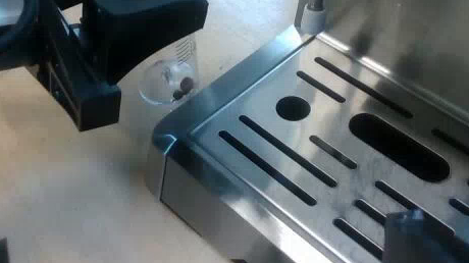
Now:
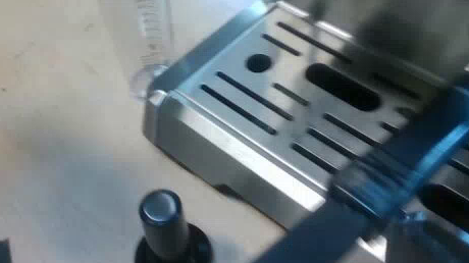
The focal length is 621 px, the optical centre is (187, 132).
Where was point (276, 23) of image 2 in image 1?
[314, 59]
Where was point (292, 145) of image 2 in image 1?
[333, 220]
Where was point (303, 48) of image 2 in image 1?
[347, 92]
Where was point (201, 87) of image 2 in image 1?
[220, 134]
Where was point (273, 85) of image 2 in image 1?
[311, 138]
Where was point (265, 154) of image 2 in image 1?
[299, 229]
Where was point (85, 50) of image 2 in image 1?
hidden
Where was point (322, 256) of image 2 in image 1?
out of view
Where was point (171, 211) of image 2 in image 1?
out of view
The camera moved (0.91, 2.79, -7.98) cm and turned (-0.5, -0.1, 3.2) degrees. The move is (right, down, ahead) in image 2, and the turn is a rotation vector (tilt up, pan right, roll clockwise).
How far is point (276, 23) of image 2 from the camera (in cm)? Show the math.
Match in image 1: (314, 59)
Lens distortion: small
Corrected for the turn = (314, 59) rotated by (0.5, 0.1, -3.2) degrees = (311, 46)
Parallax in x = 311 − 276 = 35 px
Pixels from centre = 311 − 187 = 124 px
Depth = (focal length × move right − pixels from centre × move ahead) ÷ parallax = (621 × 0.91 − 124 × (-7.98)) ÷ 35 = (565.11 − (-989.52)) ÷ 35 = 1554.63 ÷ 35 = 44.4 cm
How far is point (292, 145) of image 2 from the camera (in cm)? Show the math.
Match in image 1: (333, 220)
Lens distortion: small
Corrected for the turn = (333, 220) rotated by (0.5, 0.1, -3.2) degrees = (339, 206)
Parallax in y = 206 − 145 = 61 px
Pixels from centre = 206 − 132 = 74 px
Depth = (focal length × move down − pixels from centre × move ahead) ÷ parallax = (621 × 2.79 − 74 × (-7.98)) ÷ 61 = (1732.59 − (-590.52)) ÷ 61 = 2323.11 ÷ 61 = 38.1 cm
